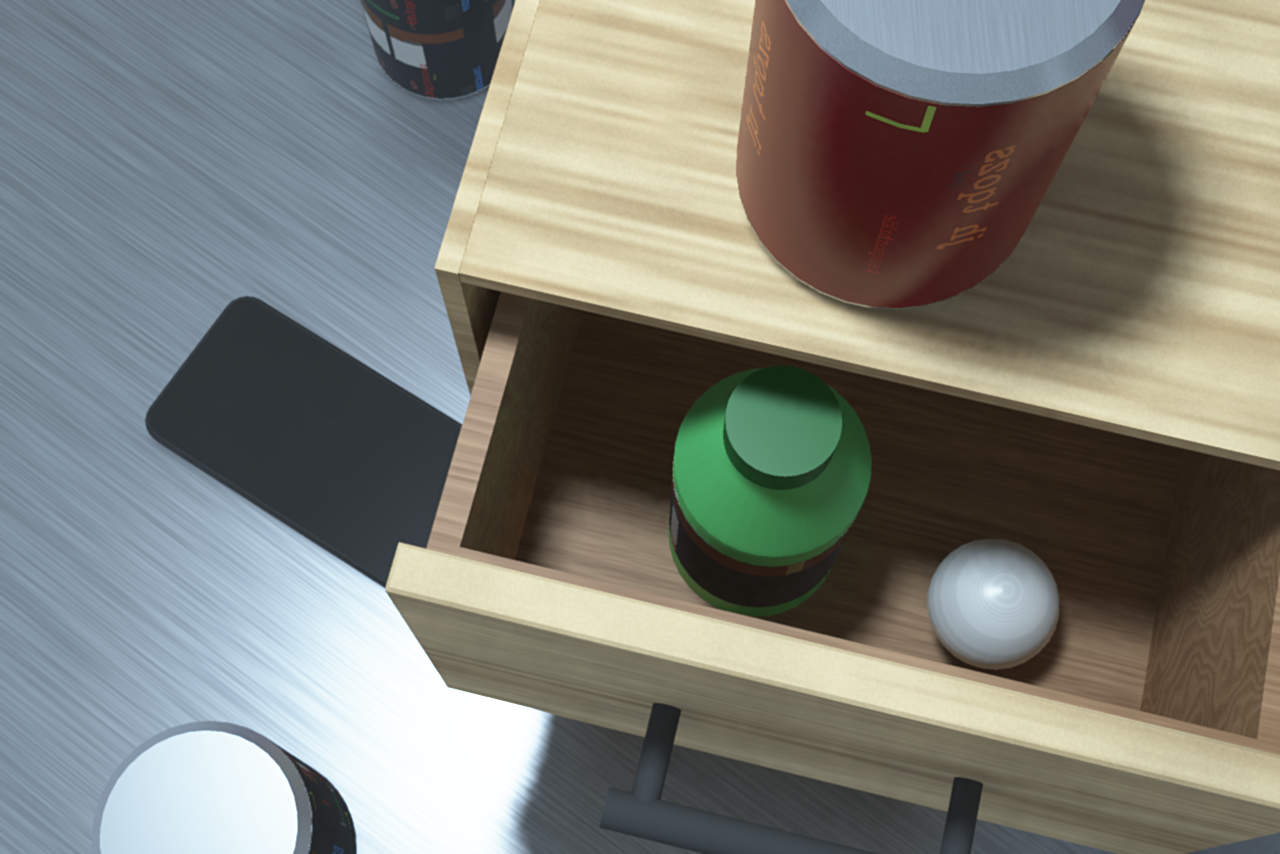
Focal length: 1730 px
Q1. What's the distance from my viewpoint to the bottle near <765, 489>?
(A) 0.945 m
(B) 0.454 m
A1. B

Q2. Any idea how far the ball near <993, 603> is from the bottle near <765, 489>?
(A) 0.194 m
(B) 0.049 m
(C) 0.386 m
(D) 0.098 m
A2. D

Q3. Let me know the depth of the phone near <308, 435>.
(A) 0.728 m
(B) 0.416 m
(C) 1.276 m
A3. A

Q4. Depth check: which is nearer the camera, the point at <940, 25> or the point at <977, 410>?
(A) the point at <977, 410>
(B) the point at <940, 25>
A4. B

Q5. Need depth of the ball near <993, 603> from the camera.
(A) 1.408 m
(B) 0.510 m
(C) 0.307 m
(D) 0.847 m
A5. B

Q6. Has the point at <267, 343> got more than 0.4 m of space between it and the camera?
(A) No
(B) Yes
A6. B

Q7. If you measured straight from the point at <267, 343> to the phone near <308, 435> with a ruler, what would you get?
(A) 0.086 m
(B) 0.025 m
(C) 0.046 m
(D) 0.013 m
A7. C

